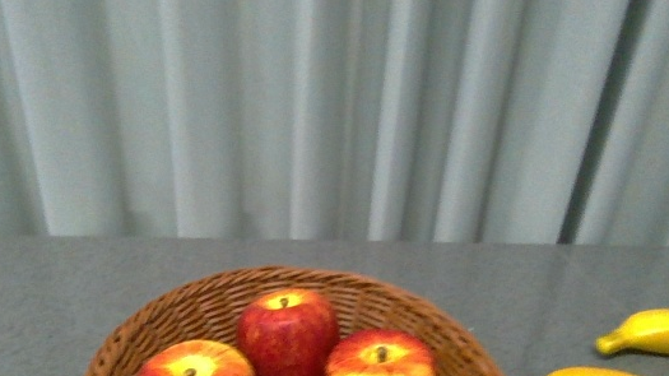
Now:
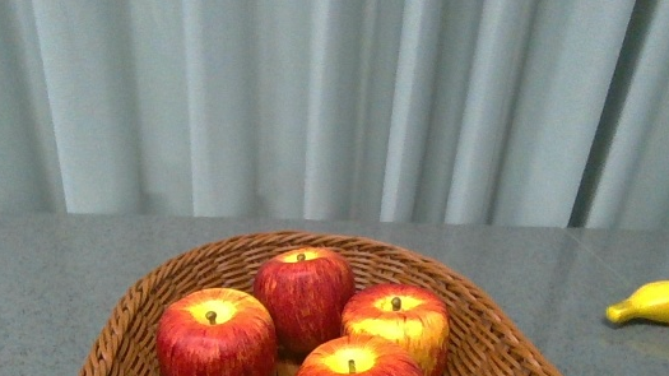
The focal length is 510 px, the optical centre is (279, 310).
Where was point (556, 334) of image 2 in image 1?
[546, 367]
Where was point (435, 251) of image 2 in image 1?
[423, 274]
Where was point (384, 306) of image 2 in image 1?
[369, 357]
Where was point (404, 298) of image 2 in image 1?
[390, 347]
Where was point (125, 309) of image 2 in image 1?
[102, 363]
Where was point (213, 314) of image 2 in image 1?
[192, 371]
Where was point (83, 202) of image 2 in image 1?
[65, 223]
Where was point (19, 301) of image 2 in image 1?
out of view
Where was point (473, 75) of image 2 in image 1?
[460, 94]
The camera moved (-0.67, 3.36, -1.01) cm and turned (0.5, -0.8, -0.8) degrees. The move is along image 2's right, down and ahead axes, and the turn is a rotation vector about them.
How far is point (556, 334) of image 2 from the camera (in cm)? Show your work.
Same point in image 1: (546, 367)
Lens distortion: small
With the camera's turn undone = (546, 367) rotated by (-0.5, 0.8, 0.8) degrees = (555, 376)
Shift in y = 376 - 334 = 42 px
Pixels from centre = 376 - 310 = 66 px
Depth = (focal length × move down - pixels from centre × move ahead) / shift = (510 × 3.36 - 66 × (-1.01)) / 42 = (1713.6 - (-66.66)) / 42 = 1780.26 / 42 = 42.4 cm
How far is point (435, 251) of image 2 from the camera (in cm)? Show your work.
Same point in image 1: (423, 274)
Lens distortion: small
With the camera's turn undone = (423, 274) rotated by (-0.5, 0.8, 0.8) degrees = (431, 280)
Shift in y = 280 - 251 = 29 px
Pixels from centre = 280 - 310 = -30 px
Depth = (focal length × move down - pixels from centre × move ahead) / shift = (510 × 3.36 - (-30) × (-1.01)) / 29 = (1713.6 - 30.3) / 29 = 1683.3 / 29 = 58.0 cm
